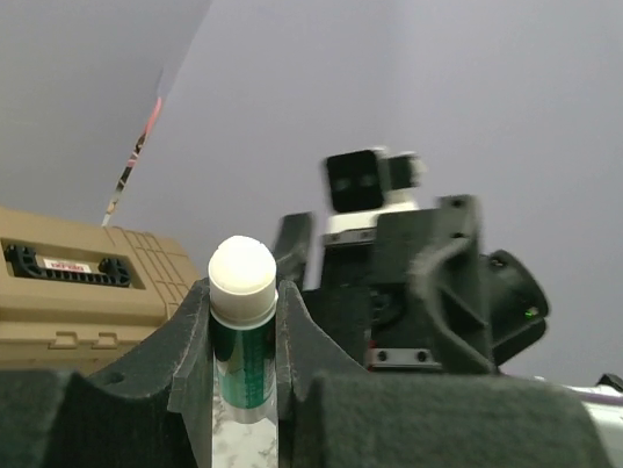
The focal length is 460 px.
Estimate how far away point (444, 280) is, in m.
0.207
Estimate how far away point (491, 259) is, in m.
0.315
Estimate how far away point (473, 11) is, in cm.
67.3
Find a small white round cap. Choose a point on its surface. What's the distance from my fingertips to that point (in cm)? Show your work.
Where the fingertips would meet: at (248, 292), depth ≈ 14.9 cm
Small white round cap: at (244, 264), depth ≈ 11.9 cm
Forward = object depth - fingertip depth = 11.9 - 14.9 = -3.0 cm
Right of the fingertips ≈ 0.0 cm
Down from the fingertips ≈ -1.1 cm
Total distance = sqrt(forward^2 + right^2 + down^2) = sqrt((-3.0)^2 + 0.0^2 + (-1.1)^2) = 3.2 cm
